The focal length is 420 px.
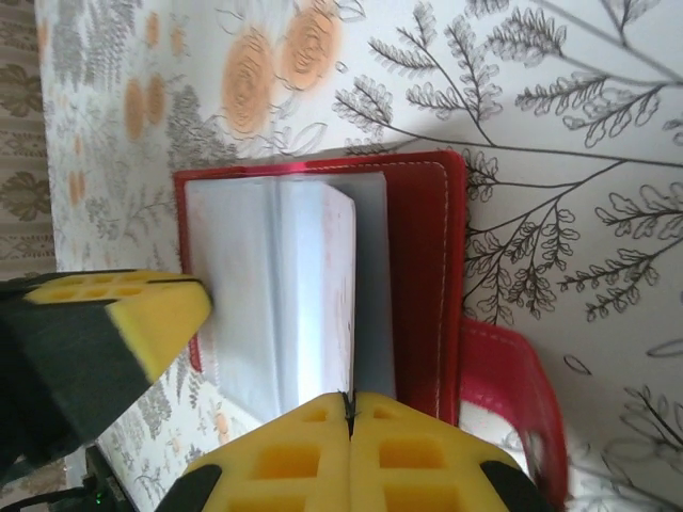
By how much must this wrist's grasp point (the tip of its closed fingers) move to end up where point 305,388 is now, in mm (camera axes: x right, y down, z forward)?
(-14, 9, 46)

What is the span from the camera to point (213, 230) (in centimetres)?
17.9

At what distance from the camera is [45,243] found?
0.59 m

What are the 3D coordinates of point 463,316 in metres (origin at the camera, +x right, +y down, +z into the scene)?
(0.030, 0.015, 0.106)

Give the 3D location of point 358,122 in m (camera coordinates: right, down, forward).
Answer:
(0.004, -0.041, 0.128)

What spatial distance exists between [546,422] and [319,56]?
124 millimetres

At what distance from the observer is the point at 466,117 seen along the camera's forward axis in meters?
0.10

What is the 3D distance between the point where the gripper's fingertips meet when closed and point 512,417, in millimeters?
38

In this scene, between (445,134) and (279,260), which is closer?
(445,134)

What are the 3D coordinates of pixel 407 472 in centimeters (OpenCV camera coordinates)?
(0.9, 3.2, 6.1)

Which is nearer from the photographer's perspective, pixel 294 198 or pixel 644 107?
pixel 644 107

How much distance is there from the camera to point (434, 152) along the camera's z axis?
0.348ft

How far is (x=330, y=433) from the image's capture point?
0.237 feet

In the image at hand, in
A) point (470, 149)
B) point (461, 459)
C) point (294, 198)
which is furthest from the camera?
point (294, 198)

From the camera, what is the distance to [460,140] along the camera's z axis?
0.336ft

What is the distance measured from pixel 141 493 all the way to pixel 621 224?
40.0 centimetres

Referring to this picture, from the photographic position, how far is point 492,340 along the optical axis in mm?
99

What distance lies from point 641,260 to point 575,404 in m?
0.03

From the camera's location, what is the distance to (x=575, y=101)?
8.3 cm

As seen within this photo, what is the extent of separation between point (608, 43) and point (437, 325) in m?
0.07

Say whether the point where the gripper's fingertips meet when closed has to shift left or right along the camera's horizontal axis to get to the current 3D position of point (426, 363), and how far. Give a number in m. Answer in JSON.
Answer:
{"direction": "right", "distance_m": 0.021}

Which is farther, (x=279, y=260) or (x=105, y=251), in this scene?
(x=105, y=251)

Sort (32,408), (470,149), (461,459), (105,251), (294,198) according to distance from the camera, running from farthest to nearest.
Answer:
(105,251) → (32,408) → (294,198) → (470,149) → (461,459)

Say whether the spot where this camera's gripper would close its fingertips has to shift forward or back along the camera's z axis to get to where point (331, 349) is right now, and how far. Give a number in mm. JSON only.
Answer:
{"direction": "forward", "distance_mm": 26}

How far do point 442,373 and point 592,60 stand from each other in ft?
0.26

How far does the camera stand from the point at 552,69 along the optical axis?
8.6cm

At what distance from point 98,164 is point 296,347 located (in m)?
0.31
